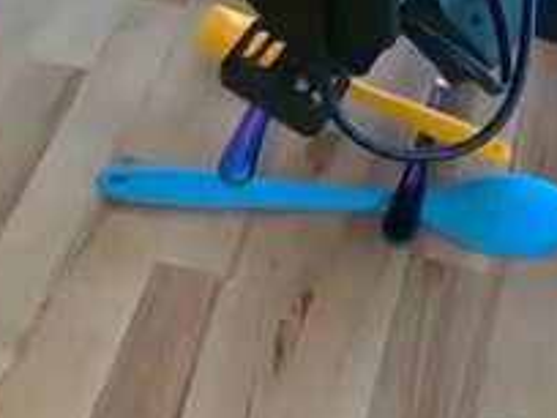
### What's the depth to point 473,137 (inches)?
That's 19.5 inches.

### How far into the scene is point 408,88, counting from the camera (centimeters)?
About 56.1 centimeters.

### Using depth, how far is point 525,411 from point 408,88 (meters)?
The distance is about 0.221 meters.

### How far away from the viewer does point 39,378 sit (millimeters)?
Maybe 449 millimeters.

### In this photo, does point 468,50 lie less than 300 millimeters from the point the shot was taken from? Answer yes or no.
no

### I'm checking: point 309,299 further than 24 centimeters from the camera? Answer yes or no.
yes

